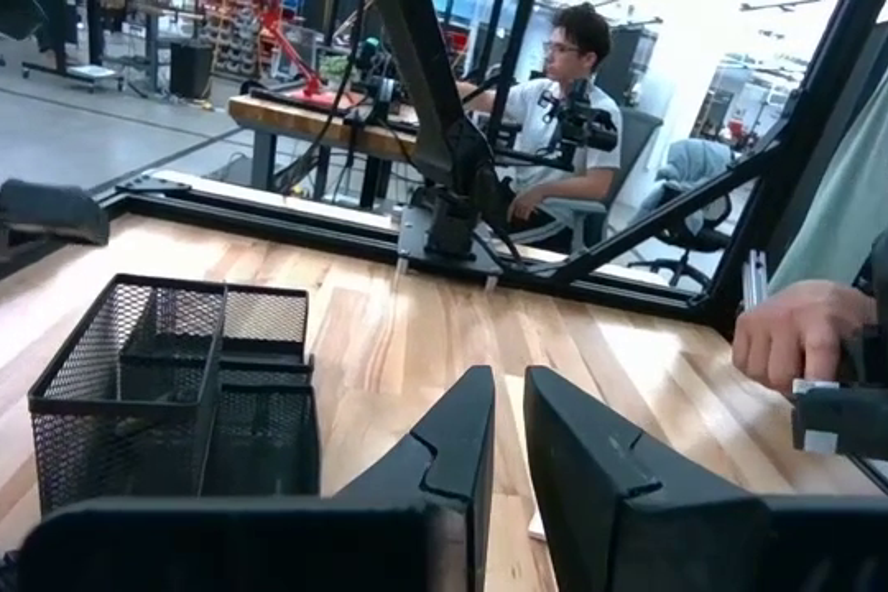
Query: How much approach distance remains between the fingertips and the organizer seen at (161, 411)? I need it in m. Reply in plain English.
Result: About 0.081 m, forward only.
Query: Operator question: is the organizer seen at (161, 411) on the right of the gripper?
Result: No
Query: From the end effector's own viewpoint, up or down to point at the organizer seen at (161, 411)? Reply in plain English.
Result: Down, toward the organizer seen at (161, 411).
